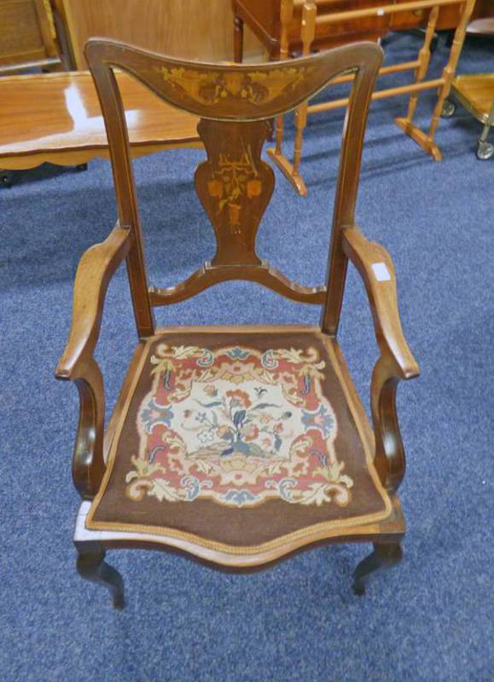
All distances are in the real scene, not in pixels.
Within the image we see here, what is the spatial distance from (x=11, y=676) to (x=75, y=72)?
2137 mm

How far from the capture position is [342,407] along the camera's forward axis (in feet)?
3.51

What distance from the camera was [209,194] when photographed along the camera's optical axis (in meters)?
1.05

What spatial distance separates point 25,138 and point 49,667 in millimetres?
1567

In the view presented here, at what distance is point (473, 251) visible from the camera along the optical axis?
2111mm

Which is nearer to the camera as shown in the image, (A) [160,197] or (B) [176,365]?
(B) [176,365]

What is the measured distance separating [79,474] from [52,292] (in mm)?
1171

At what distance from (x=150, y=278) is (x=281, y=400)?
3.34 feet

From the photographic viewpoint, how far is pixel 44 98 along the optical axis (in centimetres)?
208

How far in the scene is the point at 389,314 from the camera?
864 mm

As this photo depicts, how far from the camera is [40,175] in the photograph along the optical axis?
2.41m

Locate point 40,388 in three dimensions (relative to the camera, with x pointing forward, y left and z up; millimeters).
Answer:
(1619, 613, -140)

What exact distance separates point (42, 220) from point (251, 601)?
1658mm

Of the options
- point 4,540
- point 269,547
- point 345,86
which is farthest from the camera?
point 345,86

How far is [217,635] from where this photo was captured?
119 centimetres

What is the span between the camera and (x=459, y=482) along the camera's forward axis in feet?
4.71

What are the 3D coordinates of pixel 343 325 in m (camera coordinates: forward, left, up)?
(1.81, -0.32, 0.05)

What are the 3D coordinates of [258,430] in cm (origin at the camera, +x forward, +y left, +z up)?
(104, -2, -17)

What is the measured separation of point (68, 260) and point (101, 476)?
128cm

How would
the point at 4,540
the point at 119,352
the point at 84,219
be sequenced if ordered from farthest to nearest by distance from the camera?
the point at 84,219 > the point at 119,352 > the point at 4,540

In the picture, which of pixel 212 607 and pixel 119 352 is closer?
pixel 212 607

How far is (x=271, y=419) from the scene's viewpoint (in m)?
1.06
